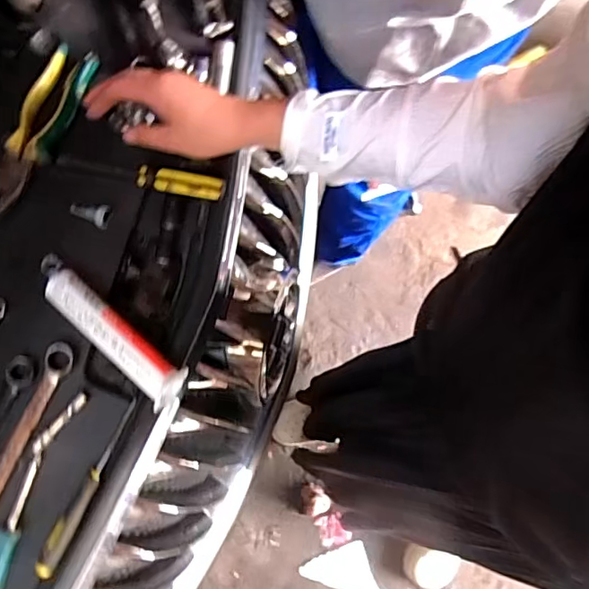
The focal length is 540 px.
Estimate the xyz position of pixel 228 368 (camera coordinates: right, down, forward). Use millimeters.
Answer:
(-69, 75, 543)

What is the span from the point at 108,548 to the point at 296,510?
93.8 cm

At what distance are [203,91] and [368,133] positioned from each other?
0.15 meters

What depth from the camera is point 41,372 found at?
0.46 meters

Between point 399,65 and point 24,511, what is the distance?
0.61 metres

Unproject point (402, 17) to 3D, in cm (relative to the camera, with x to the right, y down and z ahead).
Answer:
(11.2, -29.7, 61.1)

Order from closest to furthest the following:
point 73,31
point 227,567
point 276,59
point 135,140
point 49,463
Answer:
1. point 49,463
2. point 135,140
3. point 73,31
4. point 276,59
5. point 227,567

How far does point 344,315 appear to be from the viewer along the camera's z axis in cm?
145.6

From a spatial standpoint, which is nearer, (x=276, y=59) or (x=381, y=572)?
(x=276, y=59)

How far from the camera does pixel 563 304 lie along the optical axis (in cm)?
28.0

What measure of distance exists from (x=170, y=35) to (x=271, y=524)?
1.13m

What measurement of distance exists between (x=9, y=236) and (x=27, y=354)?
11.9 centimetres

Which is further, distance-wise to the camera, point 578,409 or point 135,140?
point 135,140

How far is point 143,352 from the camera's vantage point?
1.470ft

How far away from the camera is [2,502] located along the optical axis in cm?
42.9

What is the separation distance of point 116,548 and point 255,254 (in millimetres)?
316

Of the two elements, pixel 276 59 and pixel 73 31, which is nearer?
pixel 73 31

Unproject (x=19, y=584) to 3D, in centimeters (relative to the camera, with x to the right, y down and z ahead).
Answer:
(-22.9, 24.2, 42.2)

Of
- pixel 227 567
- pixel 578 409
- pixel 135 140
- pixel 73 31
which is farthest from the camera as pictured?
pixel 227 567

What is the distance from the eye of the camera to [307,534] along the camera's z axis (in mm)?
1327

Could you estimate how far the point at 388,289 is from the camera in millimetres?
1496

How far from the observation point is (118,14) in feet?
1.83

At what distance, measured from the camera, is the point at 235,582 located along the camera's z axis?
1.28m
